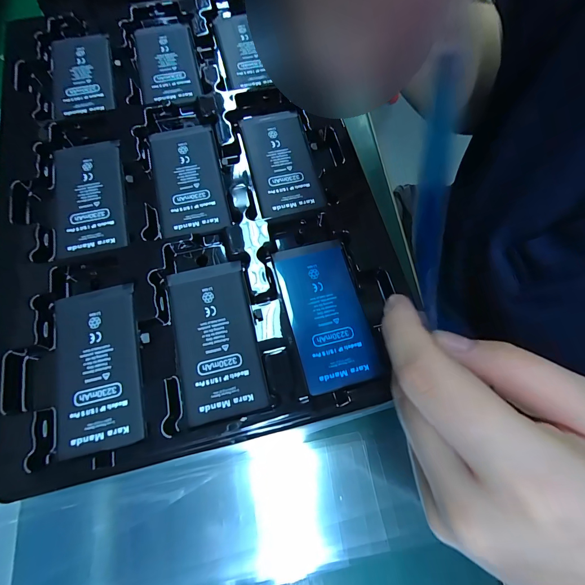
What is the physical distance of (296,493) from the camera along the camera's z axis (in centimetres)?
21.7

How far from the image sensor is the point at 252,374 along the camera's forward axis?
0.172 meters

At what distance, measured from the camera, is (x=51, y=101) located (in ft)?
0.771

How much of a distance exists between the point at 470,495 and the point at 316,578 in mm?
161

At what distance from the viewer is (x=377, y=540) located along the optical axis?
20.8 centimetres

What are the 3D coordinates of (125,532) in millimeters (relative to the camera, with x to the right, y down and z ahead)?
(-106, 152, 205)

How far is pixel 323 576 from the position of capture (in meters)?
0.201

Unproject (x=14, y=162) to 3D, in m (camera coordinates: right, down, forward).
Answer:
(-0.213, -0.100, 0.249)

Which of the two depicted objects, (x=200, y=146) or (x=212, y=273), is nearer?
(x=212, y=273)

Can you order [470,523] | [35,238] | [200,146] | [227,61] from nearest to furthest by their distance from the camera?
[470,523], [35,238], [200,146], [227,61]

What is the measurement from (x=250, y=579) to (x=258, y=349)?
146 mm

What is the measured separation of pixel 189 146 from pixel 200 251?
0.256 feet

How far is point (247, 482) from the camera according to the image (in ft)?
0.716

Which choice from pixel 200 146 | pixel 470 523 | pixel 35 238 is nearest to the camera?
pixel 470 523

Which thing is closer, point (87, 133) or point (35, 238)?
point (35, 238)

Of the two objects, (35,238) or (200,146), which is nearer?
(35,238)

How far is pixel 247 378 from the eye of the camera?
6.73 inches

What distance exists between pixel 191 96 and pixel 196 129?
0.101 ft

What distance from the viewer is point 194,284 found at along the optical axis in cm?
18.8

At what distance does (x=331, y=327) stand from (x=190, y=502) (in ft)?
0.496

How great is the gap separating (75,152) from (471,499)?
282 mm

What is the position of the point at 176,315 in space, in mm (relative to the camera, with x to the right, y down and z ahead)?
(-65, 13, 182)

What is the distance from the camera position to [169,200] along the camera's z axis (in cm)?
20.8
